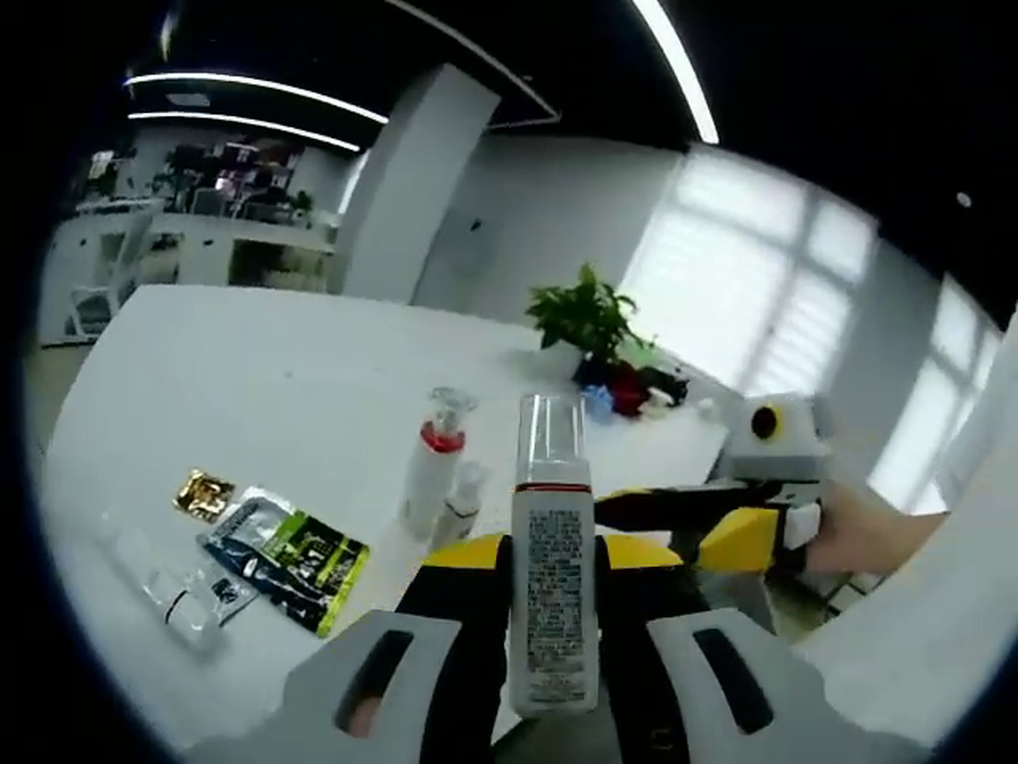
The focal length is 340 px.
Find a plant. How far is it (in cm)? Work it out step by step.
Pixel: (584, 314)
Edge pixels: (571, 288), (604, 360)
Apparent span = √((604 - 571)² + (360 - 288)²) = 79 px
Actual span ≈ 26.6 cm
Distance from the camera = focal length · actual span / apparent span = 340 · 26.6 / 79 = 114.5 cm
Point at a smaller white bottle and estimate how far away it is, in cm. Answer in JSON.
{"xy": [442, 436], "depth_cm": 30.2}
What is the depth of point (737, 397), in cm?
200.2
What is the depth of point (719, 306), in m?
2.046
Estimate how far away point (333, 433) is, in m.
0.412
